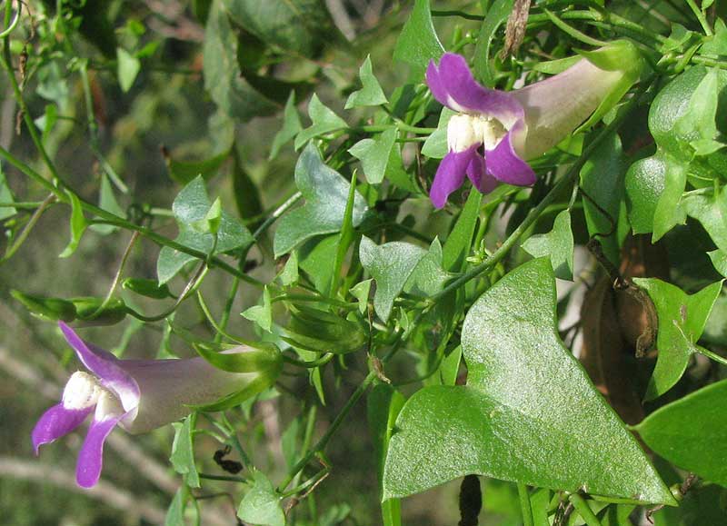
longest extent of the snapdragon vine flower located at [135, 397] = 1in.
range to the white flower throat located at [90, 396] = 6in.
the snapdragon vine flower located at [135, 397] distance to camera = 6in.
